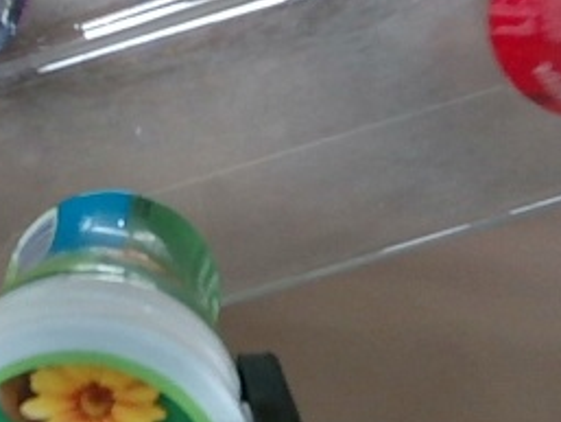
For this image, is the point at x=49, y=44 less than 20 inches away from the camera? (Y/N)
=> Y
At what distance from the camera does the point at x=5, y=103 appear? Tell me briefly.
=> Depth: 8.5 inches.
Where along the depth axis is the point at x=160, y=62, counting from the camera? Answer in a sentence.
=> I'd say 8.6 inches.
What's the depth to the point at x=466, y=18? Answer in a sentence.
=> The depth is 8.9 inches.
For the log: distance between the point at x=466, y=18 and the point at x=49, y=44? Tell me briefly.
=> About 7.7 inches apart.
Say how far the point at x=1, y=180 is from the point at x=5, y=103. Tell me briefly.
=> Best guess: 0.8 inches.
